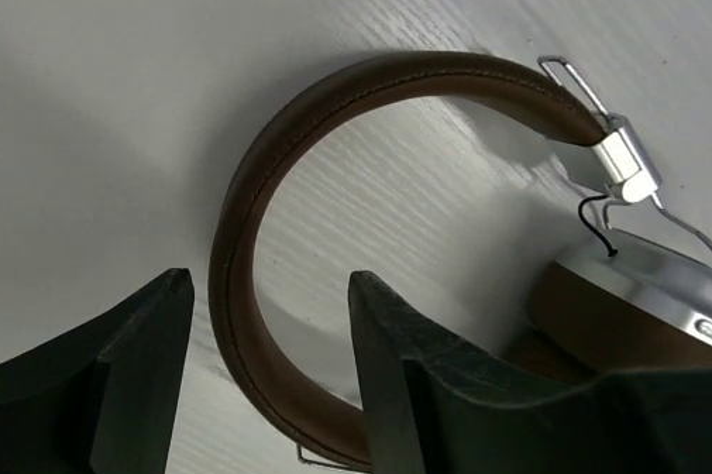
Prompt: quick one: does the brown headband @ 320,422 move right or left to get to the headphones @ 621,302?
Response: Right

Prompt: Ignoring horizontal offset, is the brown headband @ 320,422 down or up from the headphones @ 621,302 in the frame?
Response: Down

